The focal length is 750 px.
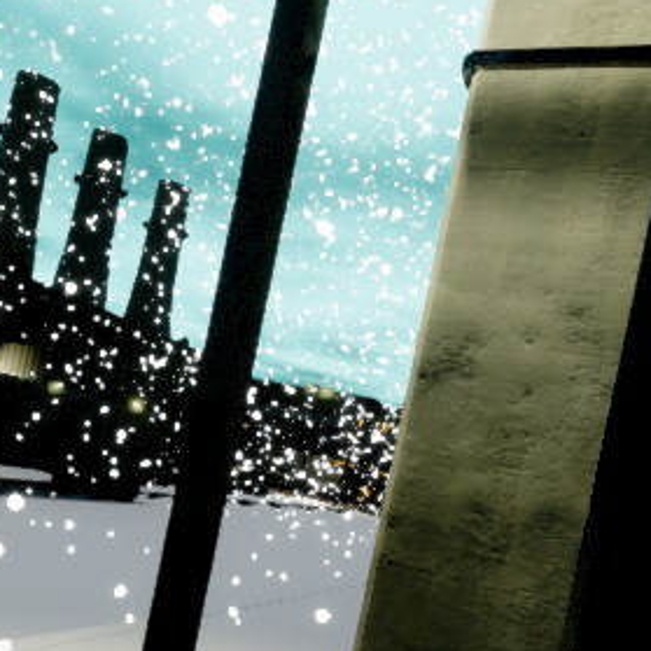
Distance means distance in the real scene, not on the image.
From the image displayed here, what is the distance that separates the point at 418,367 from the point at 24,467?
116ft

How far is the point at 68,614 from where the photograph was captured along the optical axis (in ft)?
36.4

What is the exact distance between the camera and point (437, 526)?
11.3 ft

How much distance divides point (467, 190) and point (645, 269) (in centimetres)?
92

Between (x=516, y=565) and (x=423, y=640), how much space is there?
569 millimetres

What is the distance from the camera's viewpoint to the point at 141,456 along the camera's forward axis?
3150 cm

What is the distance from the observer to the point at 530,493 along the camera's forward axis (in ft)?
10.9

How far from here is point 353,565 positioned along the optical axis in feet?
82.1

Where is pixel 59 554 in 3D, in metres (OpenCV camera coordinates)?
(-5.99, 5.18, 16.10)

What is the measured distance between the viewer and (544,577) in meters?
3.21

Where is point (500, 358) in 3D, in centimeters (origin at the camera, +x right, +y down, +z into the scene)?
(82, 18, 355)

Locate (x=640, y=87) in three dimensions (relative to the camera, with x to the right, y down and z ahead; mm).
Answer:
(1418, -1020, 3657)

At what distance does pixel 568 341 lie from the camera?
346cm

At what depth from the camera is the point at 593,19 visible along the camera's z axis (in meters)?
3.83

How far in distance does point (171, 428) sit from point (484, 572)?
46.7 metres

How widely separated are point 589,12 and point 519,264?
3.94 feet

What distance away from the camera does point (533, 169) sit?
374 cm
